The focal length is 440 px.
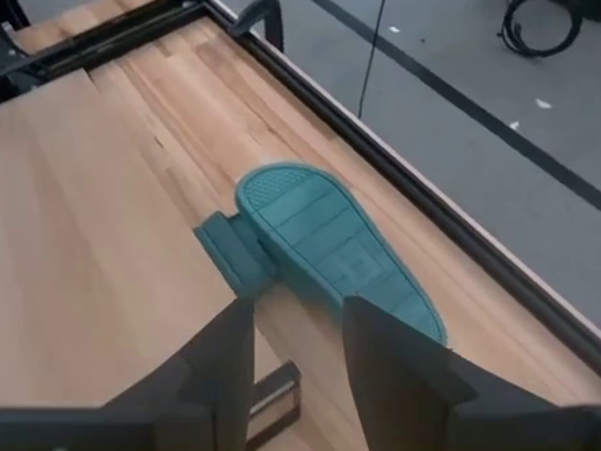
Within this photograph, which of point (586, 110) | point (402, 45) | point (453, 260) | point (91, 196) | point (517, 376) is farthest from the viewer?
point (402, 45)

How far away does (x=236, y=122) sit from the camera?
2.046 feet

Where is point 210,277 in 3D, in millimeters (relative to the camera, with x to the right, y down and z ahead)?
(-70, 40, 335)

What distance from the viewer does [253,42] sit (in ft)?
2.296

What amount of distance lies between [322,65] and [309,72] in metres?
0.070

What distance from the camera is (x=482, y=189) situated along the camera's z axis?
5.306ft

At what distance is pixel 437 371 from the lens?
0.069 m

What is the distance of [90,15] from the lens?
75.1 centimetres

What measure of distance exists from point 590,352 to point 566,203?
4.299 feet

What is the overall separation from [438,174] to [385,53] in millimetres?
701

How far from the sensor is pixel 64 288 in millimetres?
327

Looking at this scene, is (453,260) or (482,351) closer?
(482,351)

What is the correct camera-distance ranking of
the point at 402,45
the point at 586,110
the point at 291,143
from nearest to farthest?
the point at 291,143 < the point at 586,110 < the point at 402,45

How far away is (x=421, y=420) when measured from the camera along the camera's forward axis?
0.068m

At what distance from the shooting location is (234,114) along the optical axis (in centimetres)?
63.2

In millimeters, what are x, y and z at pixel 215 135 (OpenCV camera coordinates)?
(-121, -126, 611)

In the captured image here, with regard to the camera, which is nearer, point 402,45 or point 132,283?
point 132,283

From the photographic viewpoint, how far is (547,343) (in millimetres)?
464

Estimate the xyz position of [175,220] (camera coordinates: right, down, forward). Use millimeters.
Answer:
(-106, -4, 363)

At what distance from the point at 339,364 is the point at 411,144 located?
1.410m

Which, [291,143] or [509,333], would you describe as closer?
[509,333]

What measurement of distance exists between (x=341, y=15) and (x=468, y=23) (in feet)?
1.932

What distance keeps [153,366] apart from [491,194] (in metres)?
1.529
